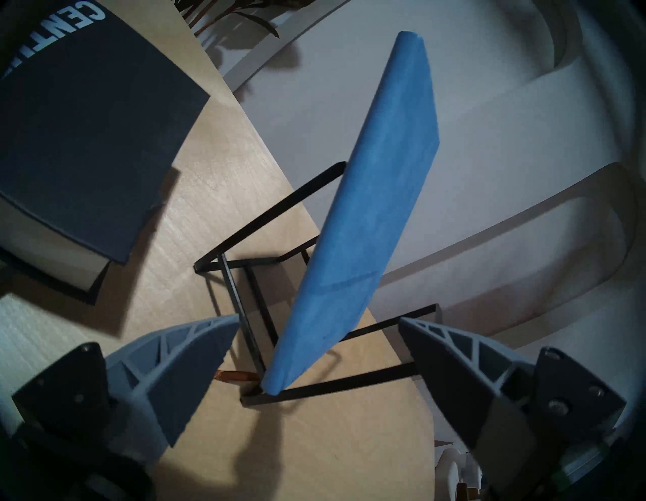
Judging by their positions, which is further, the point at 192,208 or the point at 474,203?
the point at 474,203

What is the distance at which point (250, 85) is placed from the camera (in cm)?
127.8

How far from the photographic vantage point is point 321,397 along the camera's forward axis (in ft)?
0.796

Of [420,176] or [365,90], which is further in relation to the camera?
[365,90]

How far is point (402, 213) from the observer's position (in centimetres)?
19.9

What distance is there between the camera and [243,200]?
0.278 metres

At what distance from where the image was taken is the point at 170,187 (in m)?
0.199

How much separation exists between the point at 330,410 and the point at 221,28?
5.069ft

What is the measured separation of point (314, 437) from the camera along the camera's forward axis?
0.208 m

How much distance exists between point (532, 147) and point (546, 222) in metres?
0.496

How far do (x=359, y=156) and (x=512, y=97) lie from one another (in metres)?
1.239

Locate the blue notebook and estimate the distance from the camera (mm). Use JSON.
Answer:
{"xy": [367, 209], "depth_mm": 130}

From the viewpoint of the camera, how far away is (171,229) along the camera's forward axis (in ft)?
0.605

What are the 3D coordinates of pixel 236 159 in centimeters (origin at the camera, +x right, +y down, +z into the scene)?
(-10.5, -11.5, 30.2)

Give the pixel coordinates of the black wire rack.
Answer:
(245, 314)

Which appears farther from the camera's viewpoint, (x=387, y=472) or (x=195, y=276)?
(x=387, y=472)

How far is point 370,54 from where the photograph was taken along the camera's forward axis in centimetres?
108.0

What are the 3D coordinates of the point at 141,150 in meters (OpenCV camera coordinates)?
(-0.079, -0.044, 0.097)

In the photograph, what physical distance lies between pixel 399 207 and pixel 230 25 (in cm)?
141.6
